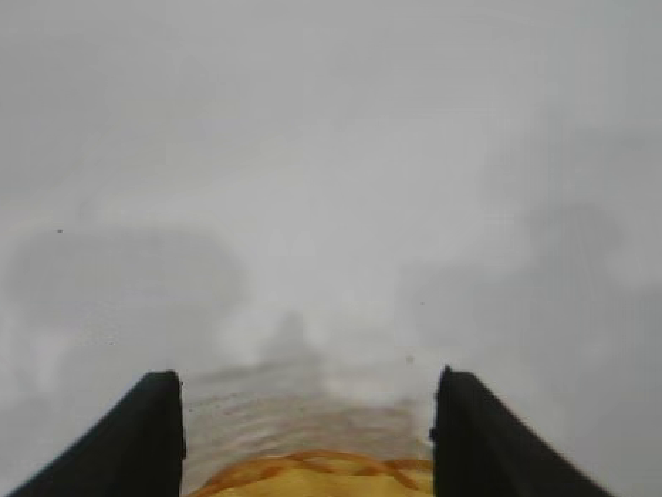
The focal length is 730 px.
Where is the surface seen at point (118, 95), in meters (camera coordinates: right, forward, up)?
(-0.088, 0.302, 0.063)

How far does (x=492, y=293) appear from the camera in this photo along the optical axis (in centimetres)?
30.8

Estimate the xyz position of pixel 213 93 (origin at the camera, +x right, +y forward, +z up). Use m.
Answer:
(-0.049, 0.307, 0.065)

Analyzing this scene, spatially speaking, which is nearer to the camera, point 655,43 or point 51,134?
point 51,134

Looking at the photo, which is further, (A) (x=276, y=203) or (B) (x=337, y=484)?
(A) (x=276, y=203)

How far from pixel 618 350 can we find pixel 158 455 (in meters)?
0.253

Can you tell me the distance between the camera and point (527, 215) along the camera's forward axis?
315 mm

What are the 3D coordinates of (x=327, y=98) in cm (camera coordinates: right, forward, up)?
(-0.2, 31.3, 6.4)

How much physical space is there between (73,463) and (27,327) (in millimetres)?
213

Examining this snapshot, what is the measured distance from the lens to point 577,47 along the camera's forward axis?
0.330 meters

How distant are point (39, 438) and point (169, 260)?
3.29 inches

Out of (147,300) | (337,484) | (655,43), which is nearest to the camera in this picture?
(337,484)

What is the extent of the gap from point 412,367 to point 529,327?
0.171ft

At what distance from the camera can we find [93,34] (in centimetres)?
30.5

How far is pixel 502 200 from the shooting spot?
1.033 ft

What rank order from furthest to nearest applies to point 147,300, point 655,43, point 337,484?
1. point 655,43
2. point 147,300
3. point 337,484

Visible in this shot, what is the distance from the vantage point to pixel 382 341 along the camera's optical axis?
29.9 centimetres

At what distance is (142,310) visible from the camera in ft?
0.951

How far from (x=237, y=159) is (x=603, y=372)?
175mm

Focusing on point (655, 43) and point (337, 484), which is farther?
point (655, 43)

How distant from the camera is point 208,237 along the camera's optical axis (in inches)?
11.71

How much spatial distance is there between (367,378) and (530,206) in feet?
0.333

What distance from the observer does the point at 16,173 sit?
292mm
